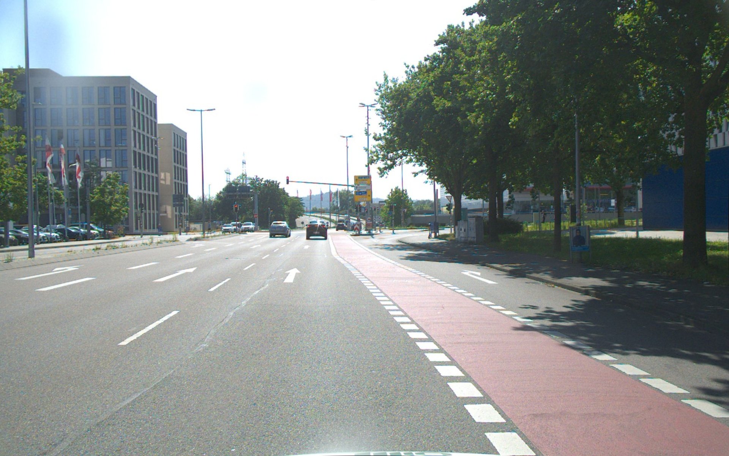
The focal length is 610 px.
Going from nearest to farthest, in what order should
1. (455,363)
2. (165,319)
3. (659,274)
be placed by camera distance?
(455,363) → (165,319) → (659,274)

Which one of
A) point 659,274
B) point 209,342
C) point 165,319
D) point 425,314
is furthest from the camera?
point 659,274

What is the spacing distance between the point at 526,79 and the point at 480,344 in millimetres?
9717

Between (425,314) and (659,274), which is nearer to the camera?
(425,314)

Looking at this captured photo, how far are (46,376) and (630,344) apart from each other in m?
6.76

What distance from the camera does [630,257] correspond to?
69.1 feet

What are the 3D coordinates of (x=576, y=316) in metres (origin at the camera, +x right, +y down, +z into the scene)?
(3.52, 1.50, 10.46)

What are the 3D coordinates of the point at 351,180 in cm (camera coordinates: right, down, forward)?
(-220, -475, 6996)

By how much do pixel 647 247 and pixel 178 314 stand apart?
2098 cm

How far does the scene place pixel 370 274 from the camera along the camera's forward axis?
18.4 m

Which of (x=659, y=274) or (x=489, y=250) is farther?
(x=489, y=250)

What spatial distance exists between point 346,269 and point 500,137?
1425 cm

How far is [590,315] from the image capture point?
10.5m

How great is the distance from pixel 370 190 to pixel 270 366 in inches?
2506

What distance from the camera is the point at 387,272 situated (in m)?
18.9

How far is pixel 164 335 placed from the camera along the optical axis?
827 cm

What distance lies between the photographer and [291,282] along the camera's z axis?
1581 centimetres

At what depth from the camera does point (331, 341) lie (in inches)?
317

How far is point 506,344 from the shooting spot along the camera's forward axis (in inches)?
307

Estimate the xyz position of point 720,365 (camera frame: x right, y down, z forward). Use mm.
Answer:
(3884, 1493, 6806)

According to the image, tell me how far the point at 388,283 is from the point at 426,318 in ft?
18.6

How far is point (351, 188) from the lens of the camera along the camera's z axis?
70.4 metres

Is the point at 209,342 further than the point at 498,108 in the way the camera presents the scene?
No
